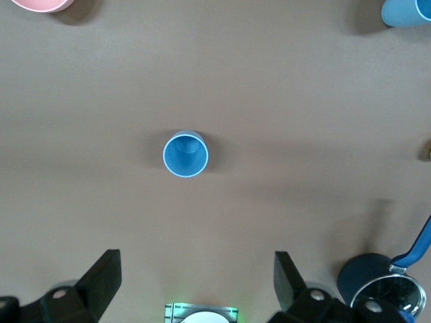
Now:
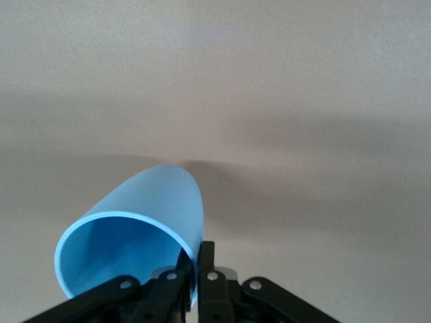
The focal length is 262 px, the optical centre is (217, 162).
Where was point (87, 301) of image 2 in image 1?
on the gripper
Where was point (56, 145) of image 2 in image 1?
[126, 118]
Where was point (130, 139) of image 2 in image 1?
[164, 115]
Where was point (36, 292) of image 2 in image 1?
[101, 205]
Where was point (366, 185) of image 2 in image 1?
[276, 138]
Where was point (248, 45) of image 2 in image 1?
[222, 73]
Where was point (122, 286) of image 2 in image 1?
on the gripper
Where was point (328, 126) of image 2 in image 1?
[258, 110]
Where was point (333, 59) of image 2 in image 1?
[258, 80]
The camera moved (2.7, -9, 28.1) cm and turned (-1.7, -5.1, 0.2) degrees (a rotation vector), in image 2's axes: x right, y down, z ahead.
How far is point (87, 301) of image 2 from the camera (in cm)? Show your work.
Same point in image 1: it moves with the camera, so can't triangulate
Depth ≈ 9.8 cm
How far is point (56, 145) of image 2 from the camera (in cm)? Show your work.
Same point in image 1: (126, 118)
Lens distortion: small
With the camera's turn undone = (126, 118) rotated by (1.7, 5.1, -0.2) degrees = (151, 112)
Parallax in x = 151 − 56 = 95 px
Pixels from centre = 151 − 217 = -66 px
Depth = (focal length × move right − pixels from centre × move ahead) / parallax = (262 × 2.7 − (-66) × 28.1) / 95 = (707.4 − (-1854.6)) / 95 = 2562 / 95 = 27.0 cm
